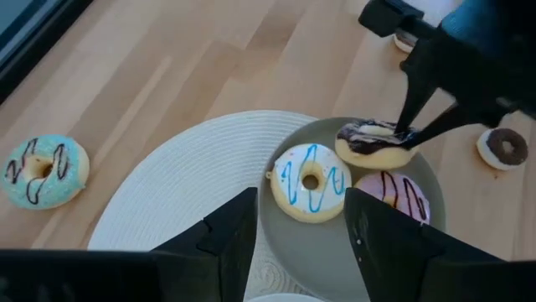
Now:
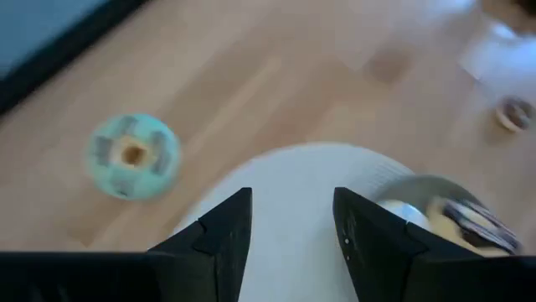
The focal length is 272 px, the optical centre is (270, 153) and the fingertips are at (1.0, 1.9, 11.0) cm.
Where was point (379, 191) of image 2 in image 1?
[284, 144]
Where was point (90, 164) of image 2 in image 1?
[4, 185]
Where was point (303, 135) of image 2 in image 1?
[203, 114]
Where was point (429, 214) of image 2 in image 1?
[335, 147]
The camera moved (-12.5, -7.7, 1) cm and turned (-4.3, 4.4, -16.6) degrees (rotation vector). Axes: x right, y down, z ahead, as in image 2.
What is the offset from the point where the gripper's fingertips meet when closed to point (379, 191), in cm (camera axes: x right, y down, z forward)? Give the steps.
Same point in image 1: (284, 144)
Lens distortion: small
With the camera's turn undone = (284, 144) rotated by (4.3, -4.4, 16.6) degrees = (268, 125)
Disparity in x = 268 − 379 = -111 px
Pixels from centre = 268 − 270 = -2 px
Depth = (focal length × move right − pixels from centre × move ahead) ÷ disparity = (272 × (-12.5) − (-2) × 1) ÷ (-111) = (-3400 − (-2)) ÷ (-111) = -3398 ÷ (-111) = 30.6 cm
Right of the camera = (x − centre x) × depth ÷ focal length = (379 − 270) × 30.6 ÷ 272 = 12.3 cm
Down from the camera = (y − centre y) × depth ÷ focal length = (191 − 153) × 30.6 ÷ 272 = 4.3 cm
Offset = (right, down, depth) − fingertips = (12.3, 4.3, 30.6) − (1.0, 1.9, 11.0) = (11.3, 2.4, 19.6) cm
Between the fingers? no
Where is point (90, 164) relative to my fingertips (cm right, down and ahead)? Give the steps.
Same point in image 1: (4, 185)
Lens distortion: small
With the camera's turn undone = (4, 185) rotated by (4.3, -4.4, 16.6) degrees = (-36, 79)
Disparity in x = -36 − 90 = -126 px
Pixels from centre = -36 − 270 = -306 px
Depth = (focal length × move right − pixels from centre × move ahead) ÷ disparity = (272 × (-12.5) − (-306) × 1) ÷ (-126) = (-3400 − (-306)) ÷ (-126) = -3094 ÷ (-126) = 24.6 cm
Right of the camera ≈ -16.5 cm
Down from the camera ≈ 1.1 cm
Offset = (right, down, depth) − fingertips = (-16.5, 1.1, 24.6) − (1.0, 1.9, 11.0) = (-17.5, -0.8, 13.6) cm
Between the fingers? no
